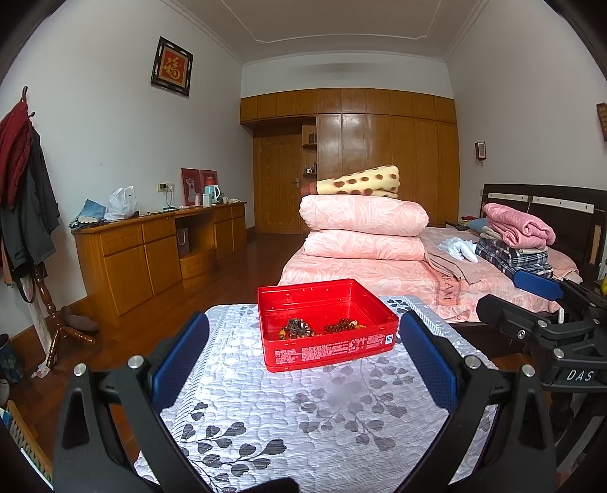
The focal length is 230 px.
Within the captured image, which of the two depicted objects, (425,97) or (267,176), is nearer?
(425,97)

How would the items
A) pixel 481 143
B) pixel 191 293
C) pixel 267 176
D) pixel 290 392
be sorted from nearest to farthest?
1. pixel 290 392
2. pixel 191 293
3. pixel 481 143
4. pixel 267 176

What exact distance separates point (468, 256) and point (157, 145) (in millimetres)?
2786

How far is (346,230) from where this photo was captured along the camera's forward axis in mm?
1148

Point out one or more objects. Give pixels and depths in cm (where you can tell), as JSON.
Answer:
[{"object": "bed", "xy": [398, 265], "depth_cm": 105.9}, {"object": "dark beaded bracelet", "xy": [298, 328]}, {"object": "red tin box", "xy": [326, 322], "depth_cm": 51.1}, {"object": "grey leaf-patterned cloth", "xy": [303, 409], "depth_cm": 27.4}]

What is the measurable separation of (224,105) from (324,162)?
1849 millimetres

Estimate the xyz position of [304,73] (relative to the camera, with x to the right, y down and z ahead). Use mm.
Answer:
(-11, -2974, 3136)

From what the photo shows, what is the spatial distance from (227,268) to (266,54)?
366.2 centimetres

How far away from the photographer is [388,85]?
2.924m

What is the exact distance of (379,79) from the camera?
9.602ft

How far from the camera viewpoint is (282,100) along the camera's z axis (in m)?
3.310

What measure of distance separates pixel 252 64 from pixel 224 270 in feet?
12.288

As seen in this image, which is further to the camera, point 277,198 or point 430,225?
point 277,198

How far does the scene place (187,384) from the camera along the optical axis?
0.299 metres

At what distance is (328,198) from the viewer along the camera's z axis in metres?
1.142

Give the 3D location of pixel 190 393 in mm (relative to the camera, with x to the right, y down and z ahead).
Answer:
(-179, 225, 281)

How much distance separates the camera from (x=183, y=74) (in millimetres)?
1931

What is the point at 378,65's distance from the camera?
2858mm
